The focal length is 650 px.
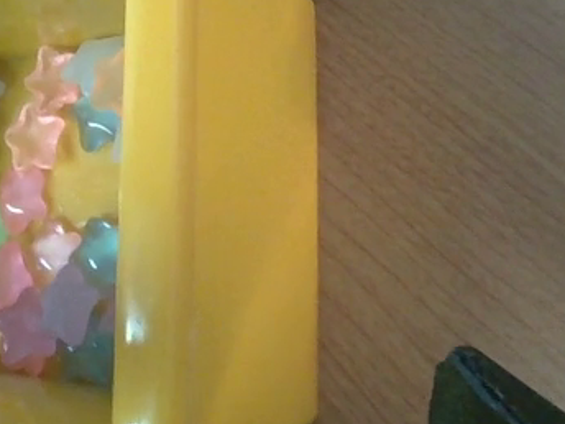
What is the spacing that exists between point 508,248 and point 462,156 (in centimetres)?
2.2

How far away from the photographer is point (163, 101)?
8.7 centimetres

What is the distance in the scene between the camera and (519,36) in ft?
0.47

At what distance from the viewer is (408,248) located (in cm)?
15.0

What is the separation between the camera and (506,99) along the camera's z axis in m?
0.14

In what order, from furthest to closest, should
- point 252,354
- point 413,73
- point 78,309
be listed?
point 78,309 > point 413,73 > point 252,354

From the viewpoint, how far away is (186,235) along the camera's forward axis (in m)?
0.09

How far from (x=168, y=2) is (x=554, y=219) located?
9.3 centimetres

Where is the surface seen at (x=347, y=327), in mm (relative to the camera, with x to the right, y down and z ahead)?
(14, 26, 154)

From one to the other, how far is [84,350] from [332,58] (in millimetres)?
100

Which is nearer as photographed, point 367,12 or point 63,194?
point 367,12

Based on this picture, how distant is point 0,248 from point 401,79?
12.5 centimetres

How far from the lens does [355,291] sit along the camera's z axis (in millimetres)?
154

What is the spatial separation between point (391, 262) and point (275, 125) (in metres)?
0.04

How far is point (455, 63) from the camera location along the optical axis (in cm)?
14.8

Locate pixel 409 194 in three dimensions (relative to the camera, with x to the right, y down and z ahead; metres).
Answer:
(0.028, -0.004, 0.150)

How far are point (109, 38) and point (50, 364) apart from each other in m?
0.09

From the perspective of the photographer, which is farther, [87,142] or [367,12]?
[87,142]

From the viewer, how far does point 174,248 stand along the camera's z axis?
8.5cm

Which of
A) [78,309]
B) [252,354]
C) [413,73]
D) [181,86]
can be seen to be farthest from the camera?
[78,309]

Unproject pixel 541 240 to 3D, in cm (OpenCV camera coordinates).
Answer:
(5.2, 0.6, 13.9)

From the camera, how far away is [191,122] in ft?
0.29

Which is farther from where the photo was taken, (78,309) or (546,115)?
(78,309)
